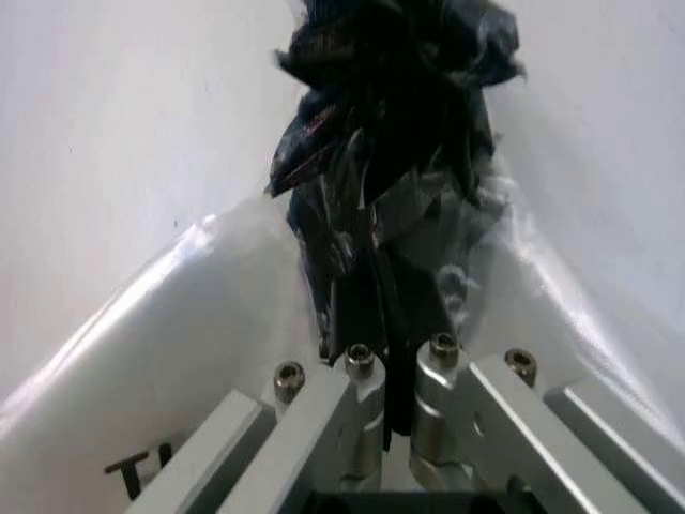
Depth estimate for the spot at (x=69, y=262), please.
23.4 cm.

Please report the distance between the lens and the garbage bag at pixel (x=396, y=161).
11.8 cm.

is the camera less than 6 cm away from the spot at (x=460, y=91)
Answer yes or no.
No.

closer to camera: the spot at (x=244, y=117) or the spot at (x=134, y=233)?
The spot at (x=244, y=117).

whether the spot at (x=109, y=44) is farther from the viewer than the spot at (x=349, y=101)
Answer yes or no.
Yes.

